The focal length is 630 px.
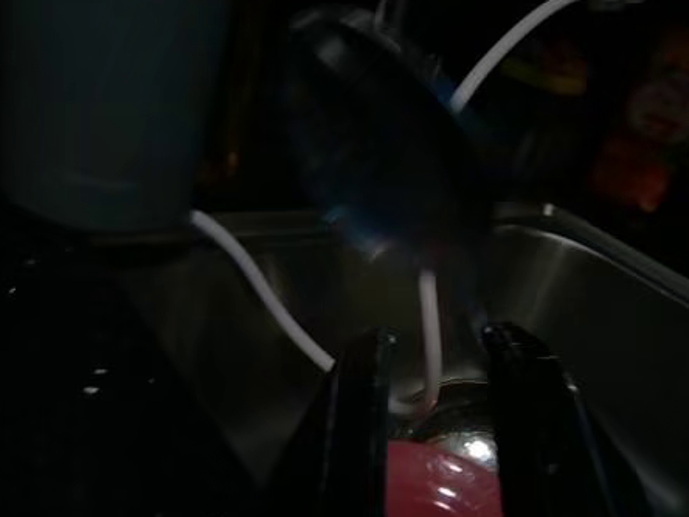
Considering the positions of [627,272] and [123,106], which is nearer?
[123,106]

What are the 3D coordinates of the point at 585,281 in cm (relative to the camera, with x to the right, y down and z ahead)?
(26.2, 2.5, 66.9)

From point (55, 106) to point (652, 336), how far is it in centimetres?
56.6

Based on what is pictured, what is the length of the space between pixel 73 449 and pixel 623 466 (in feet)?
0.661

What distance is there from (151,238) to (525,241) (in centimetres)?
40.9

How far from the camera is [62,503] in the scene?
0.204 meters

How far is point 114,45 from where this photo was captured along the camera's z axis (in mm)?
334

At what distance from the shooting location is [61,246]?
0.351m

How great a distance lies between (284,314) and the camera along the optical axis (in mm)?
486

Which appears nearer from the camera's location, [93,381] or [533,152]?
[93,381]

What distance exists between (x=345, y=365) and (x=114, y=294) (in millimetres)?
255

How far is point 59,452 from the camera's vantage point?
0.729ft

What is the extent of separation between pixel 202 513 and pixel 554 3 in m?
0.414

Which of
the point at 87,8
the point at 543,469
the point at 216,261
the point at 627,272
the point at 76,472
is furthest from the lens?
the point at 627,272

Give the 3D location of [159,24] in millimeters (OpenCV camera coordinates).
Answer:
(-96, -121, 335)

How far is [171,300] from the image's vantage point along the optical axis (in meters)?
0.424

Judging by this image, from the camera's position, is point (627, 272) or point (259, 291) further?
point (627, 272)

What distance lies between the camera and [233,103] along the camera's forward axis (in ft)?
1.498

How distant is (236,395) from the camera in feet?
1.624

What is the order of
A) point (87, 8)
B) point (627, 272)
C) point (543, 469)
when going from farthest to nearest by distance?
point (627, 272)
point (87, 8)
point (543, 469)

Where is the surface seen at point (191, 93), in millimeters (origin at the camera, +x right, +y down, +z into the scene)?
(-87, -95, 371)

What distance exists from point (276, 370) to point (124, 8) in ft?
0.961

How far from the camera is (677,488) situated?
61.0 cm
